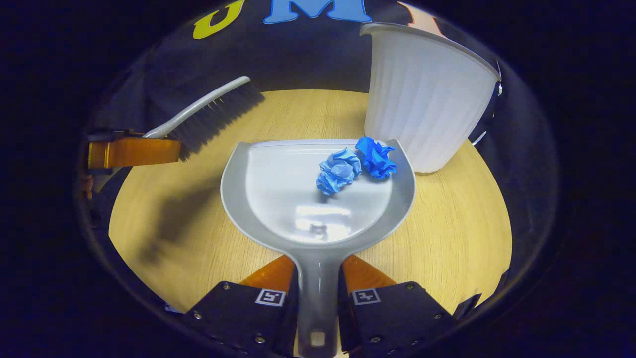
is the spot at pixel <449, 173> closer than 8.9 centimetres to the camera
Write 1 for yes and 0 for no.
0

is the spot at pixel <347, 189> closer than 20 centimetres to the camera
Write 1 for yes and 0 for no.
1

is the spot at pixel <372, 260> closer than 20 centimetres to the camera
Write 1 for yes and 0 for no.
1

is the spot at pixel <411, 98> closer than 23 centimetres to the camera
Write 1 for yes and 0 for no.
1

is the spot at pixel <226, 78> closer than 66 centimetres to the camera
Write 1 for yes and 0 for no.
1

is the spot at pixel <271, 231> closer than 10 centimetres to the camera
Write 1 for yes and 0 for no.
0

